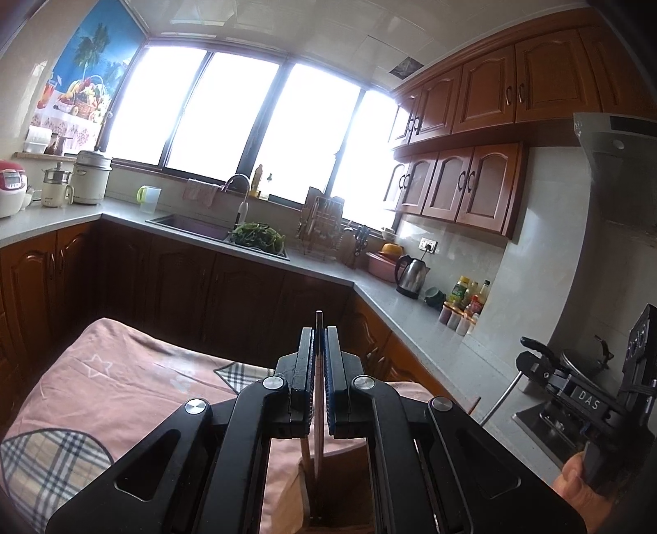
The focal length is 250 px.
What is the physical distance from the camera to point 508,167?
75.6 cm

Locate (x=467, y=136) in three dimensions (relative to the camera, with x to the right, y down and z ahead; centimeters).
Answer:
(71.8, -63.0, 92.9)

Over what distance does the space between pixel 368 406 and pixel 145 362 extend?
451mm

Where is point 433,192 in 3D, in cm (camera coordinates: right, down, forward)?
(64.7, -42.2, 124.6)

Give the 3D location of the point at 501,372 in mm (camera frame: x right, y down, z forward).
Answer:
(652, 363, 662)

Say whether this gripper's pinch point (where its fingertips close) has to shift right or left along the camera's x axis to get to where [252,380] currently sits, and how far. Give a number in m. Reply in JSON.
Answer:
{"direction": "left", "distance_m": 0.122}

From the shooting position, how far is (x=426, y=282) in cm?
152.7

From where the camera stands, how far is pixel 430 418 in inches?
2.35

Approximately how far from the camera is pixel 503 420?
0.400m

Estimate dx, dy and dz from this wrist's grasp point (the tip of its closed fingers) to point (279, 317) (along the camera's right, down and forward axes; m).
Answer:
(-0.189, 0.216, 1.168)

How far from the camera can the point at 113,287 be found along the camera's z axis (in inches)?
41.49

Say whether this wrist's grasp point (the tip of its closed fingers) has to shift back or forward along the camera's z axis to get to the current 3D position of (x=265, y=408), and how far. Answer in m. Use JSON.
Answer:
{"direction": "back", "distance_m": 0.062}

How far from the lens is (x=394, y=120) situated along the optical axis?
1624 mm

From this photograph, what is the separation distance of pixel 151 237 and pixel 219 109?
1214 mm

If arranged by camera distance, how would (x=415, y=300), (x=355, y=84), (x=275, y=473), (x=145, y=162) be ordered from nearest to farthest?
(x=275, y=473) → (x=415, y=300) → (x=145, y=162) → (x=355, y=84)

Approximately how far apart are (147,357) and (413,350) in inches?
28.72

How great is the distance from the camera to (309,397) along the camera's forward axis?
0.075 meters

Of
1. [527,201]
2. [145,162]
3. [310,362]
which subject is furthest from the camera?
[145,162]

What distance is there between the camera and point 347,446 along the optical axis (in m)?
0.338

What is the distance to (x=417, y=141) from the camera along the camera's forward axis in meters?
1.290

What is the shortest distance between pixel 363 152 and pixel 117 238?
6.073ft

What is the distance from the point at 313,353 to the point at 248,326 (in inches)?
49.52

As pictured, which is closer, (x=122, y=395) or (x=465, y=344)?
(x=122, y=395)

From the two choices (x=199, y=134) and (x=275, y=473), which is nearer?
(x=275, y=473)

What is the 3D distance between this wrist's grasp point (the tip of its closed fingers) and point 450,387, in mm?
610

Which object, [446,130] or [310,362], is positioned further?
[446,130]

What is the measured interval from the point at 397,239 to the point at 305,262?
1001 mm
